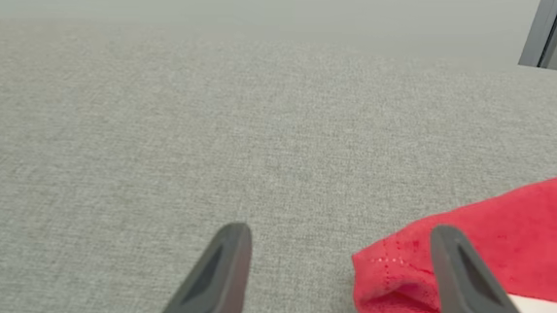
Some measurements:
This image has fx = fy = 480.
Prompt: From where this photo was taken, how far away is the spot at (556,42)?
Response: ~66.6 cm

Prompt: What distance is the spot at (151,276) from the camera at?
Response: ~18.5 cm

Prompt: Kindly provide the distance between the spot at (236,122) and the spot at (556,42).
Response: ~60.1 cm

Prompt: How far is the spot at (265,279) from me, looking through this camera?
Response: ~18.2 cm

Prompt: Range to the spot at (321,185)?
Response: ~22.9 cm

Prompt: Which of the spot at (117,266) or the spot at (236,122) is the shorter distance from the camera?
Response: The spot at (117,266)

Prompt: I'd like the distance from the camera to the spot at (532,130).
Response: ~27.7 cm

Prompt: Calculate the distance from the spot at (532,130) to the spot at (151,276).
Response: ~23.2 cm

